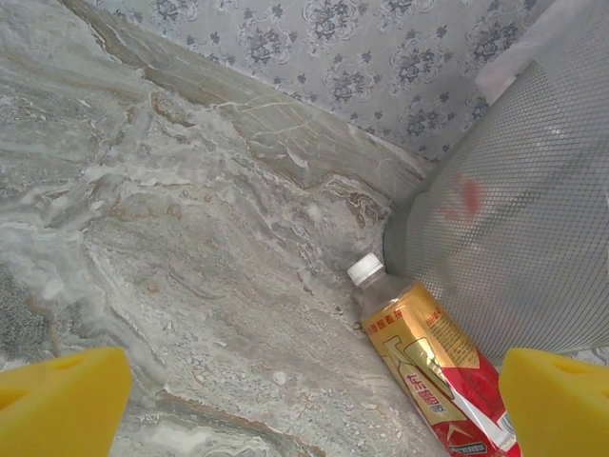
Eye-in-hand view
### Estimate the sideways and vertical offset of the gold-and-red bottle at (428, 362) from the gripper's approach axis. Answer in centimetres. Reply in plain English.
The sideways and vertical offset from the gripper's axis to the gold-and-red bottle at (428, 362) is 9.1 cm to the right and 14.8 cm down.

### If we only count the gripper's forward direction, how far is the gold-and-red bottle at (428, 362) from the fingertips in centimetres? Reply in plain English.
Ignoring sideways offset, the gold-and-red bottle at (428, 362) is ahead of the fingertips along the approach axis by 15.1 cm.

